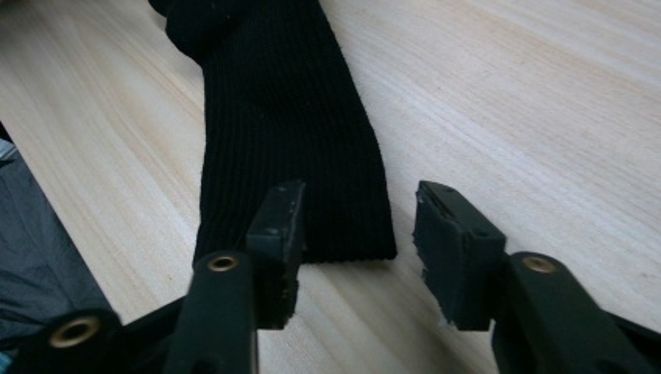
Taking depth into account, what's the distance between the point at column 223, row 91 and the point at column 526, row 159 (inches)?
4.7 in
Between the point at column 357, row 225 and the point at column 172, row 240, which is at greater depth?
the point at column 172, row 240
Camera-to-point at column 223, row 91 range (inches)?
5.6 in
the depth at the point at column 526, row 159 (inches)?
4.6 in
